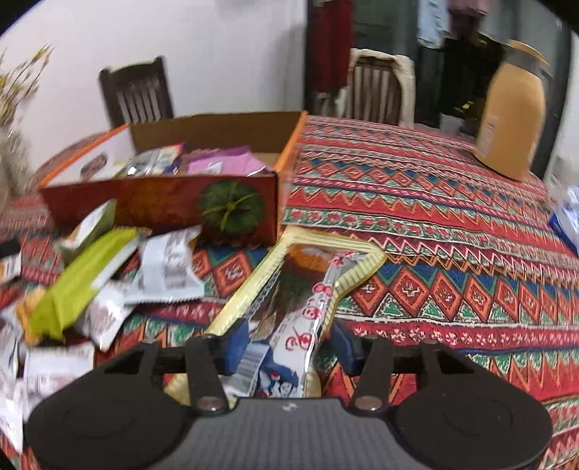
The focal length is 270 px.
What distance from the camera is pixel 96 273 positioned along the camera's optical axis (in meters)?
0.174

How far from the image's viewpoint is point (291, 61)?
1.515m

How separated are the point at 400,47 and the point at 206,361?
2.200m

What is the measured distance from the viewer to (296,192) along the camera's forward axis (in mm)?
319

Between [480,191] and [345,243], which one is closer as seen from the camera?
[345,243]

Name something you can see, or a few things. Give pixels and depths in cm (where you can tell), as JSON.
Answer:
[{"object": "orange cardboard box", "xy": [159, 202], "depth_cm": 22.3}, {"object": "tan thermos jug", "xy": [510, 119]}, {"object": "long gold-edged snack packet", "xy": [308, 289]}]

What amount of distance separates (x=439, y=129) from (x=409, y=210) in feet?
12.104

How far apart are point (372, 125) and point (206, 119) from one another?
1.308ft

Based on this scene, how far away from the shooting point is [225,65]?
1.523 meters

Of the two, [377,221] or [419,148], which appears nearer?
[377,221]

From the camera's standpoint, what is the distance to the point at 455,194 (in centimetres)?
33.5

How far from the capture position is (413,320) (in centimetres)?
18.5

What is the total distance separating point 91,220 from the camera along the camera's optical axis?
0.646 feet

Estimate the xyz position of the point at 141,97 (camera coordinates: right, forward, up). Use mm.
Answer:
(-638, 866, 701)

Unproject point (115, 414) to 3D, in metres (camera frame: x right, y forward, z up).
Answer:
(-0.039, 0.044, -0.035)

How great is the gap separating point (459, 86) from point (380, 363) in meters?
4.087

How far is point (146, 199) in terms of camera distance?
0.730 ft

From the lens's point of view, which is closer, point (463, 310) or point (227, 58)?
point (463, 310)
